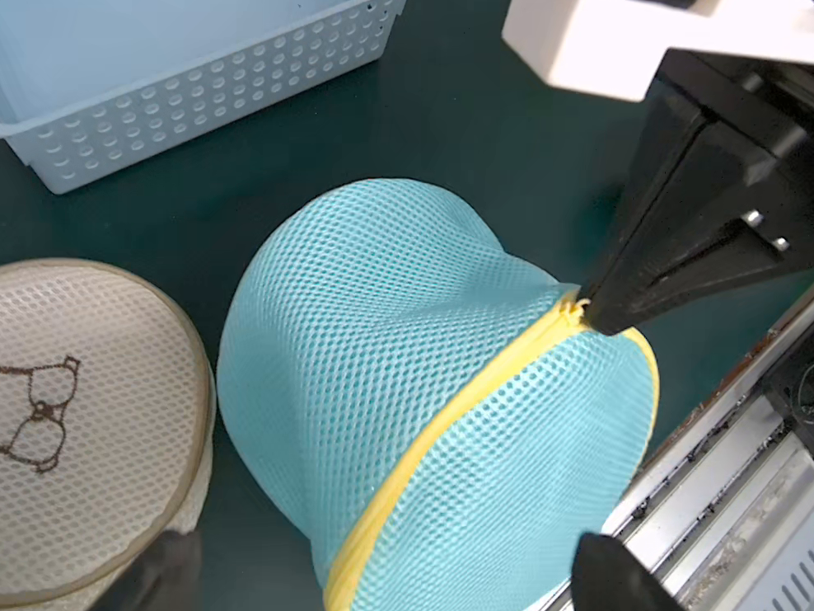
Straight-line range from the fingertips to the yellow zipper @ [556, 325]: 0.11 m.
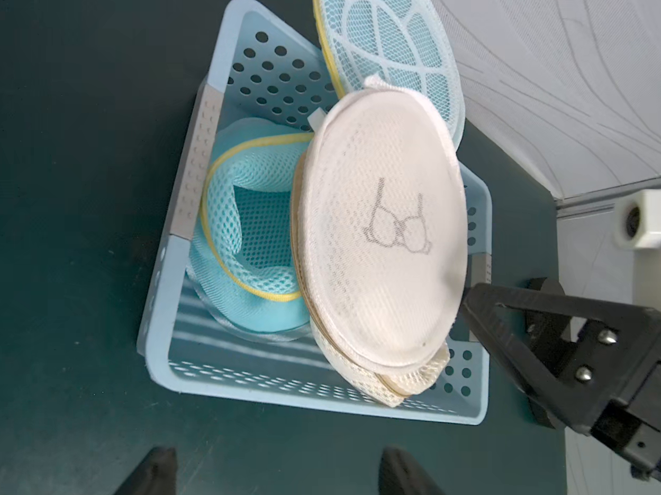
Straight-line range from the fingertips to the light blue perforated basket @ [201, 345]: 0.17 m.
